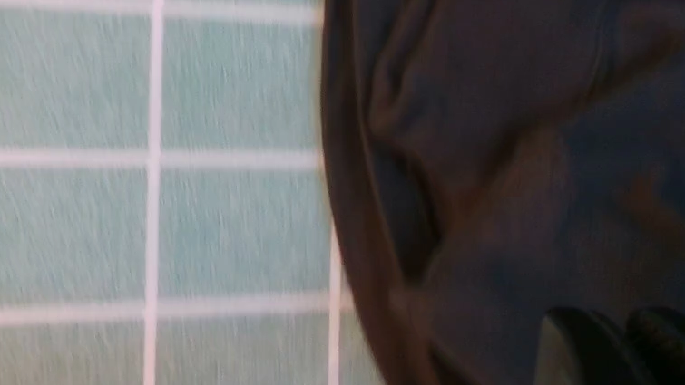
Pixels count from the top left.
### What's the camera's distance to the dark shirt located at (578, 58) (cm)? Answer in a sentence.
By my estimate, the dark shirt located at (578, 58) is 22.9 centimeters from the camera.

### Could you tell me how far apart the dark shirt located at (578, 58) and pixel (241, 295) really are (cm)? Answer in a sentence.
The vector from the dark shirt located at (578, 58) to pixel (241, 295) has a length of 11.3 centimeters.

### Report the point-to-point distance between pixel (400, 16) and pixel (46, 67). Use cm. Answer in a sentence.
The actual distance between pixel (400, 16) and pixel (46, 67) is close to 9.1 centimeters.

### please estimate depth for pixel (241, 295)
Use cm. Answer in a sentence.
The depth of pixel (241, 295) is 20.9 centimeters.

